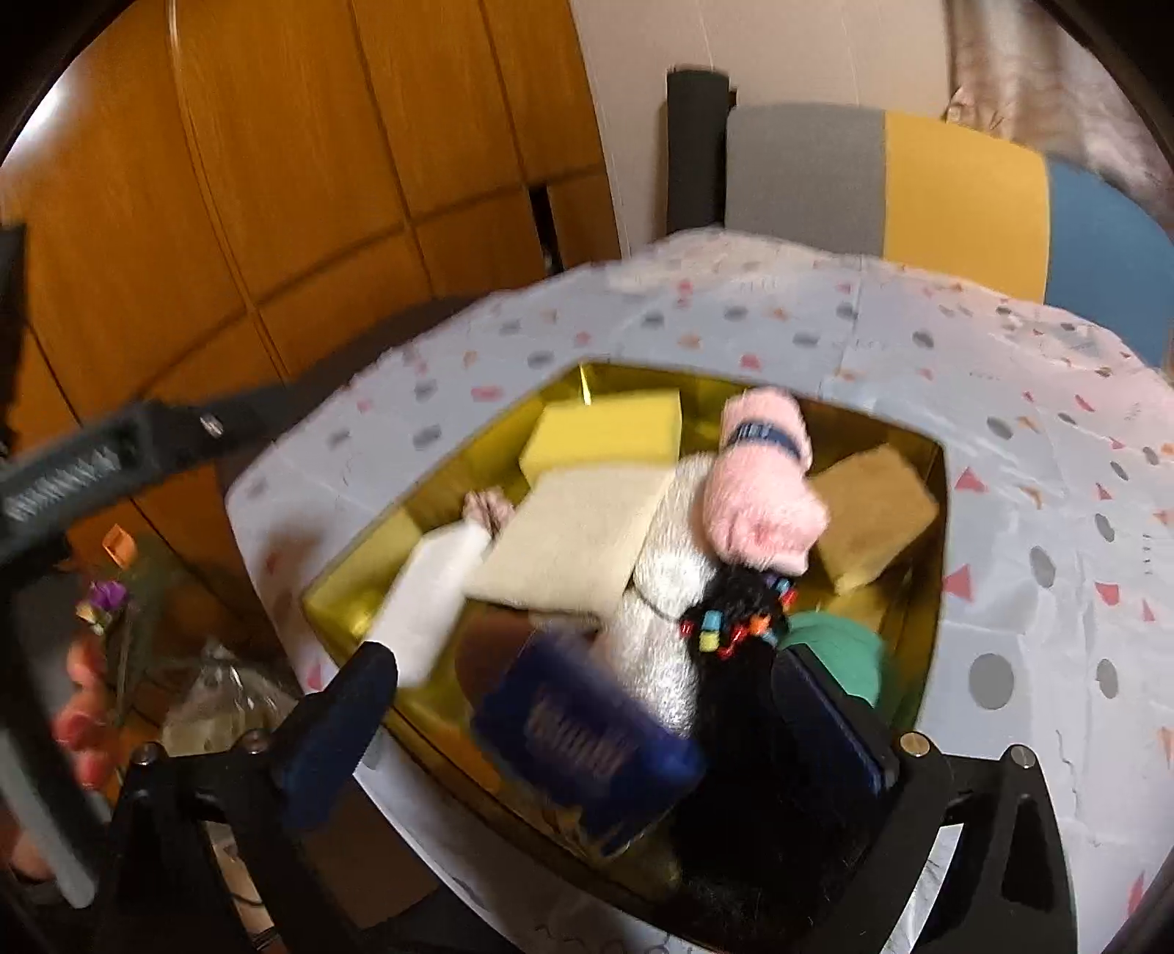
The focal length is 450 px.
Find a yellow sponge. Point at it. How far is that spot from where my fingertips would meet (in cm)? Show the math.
Where the fingertips would meet: pixel (586, 636), depth ≈ 12.9 cm
Yellow sponge: pixel (637, 428), depth ≈ 28.3 cm
Forward = object depth − fingertip depth = 28.3 − 12.9 = 15.4 cm
Right of the fingertips ≈ 3.4 cm
Down from the fingertips ≈ -8.9 cm
Straight-line distance = √(forward² + right² + down²) = √(15.4² + 3.4² + (-8.9)²) = 18.1 cm
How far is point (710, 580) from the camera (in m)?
0.18
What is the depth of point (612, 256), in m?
1.36
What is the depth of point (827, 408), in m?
0.25
